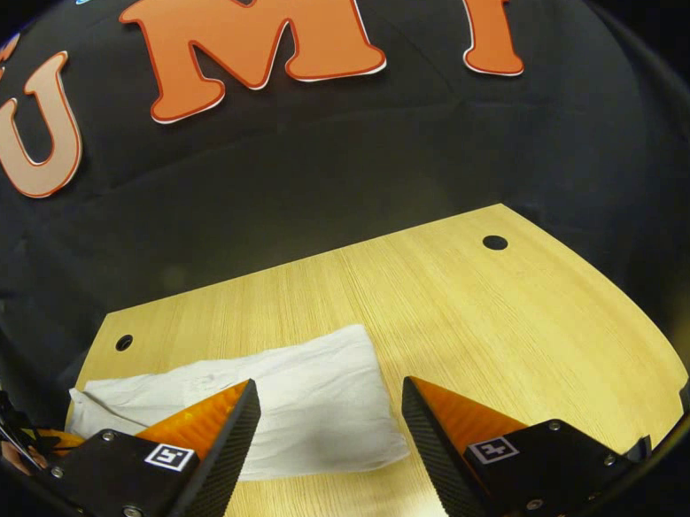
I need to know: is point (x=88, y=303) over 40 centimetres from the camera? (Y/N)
Y

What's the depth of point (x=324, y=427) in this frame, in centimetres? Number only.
27.8

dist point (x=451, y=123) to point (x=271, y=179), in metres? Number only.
0.357

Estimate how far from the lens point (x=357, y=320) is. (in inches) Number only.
18.2

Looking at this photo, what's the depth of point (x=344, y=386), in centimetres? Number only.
32.2

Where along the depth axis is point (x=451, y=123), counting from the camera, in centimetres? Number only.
45.6

